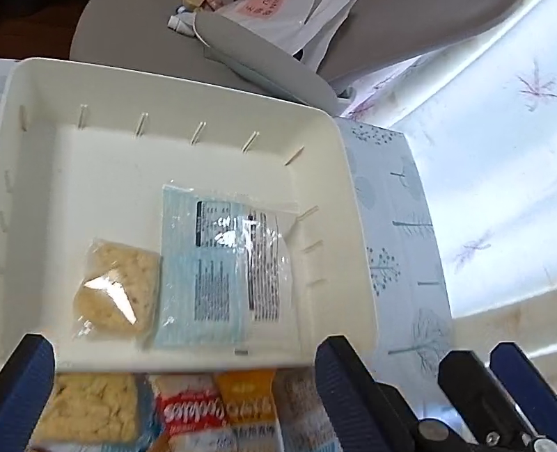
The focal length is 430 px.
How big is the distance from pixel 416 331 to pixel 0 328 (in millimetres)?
452

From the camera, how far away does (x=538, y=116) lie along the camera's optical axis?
1.524ft

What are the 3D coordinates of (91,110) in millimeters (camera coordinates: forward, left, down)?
(358, 169, -109)

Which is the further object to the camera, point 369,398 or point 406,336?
point 406,336

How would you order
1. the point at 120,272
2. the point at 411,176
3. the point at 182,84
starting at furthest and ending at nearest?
1. the point at 411,176
2. the point at 182,84
3. the point at 120,272

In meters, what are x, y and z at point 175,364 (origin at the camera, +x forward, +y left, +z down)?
(0.271, 0.066, 0.093)

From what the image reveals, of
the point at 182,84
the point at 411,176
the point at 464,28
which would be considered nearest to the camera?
the point at 182,84

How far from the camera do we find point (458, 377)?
14.7 cm

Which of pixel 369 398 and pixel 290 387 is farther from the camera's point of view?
pixel 290 387

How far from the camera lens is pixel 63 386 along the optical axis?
10.54 inches

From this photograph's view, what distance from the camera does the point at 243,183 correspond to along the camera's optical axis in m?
0.449

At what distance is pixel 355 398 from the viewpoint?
92 mm

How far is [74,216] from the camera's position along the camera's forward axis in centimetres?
34.3

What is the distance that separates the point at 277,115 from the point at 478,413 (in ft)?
1.129

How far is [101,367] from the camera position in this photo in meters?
0.261

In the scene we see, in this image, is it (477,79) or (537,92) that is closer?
(537,92)

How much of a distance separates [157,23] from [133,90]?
1.613 ft

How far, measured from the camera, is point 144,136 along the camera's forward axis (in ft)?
1.336

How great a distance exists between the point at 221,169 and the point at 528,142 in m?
0.402

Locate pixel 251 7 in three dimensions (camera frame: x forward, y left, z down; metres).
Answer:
(0.713, 0.032, -0.399)

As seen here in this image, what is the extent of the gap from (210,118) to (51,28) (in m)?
1.100

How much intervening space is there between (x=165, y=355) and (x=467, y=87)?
50.3 cm

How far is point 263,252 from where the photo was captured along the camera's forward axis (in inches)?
14.75
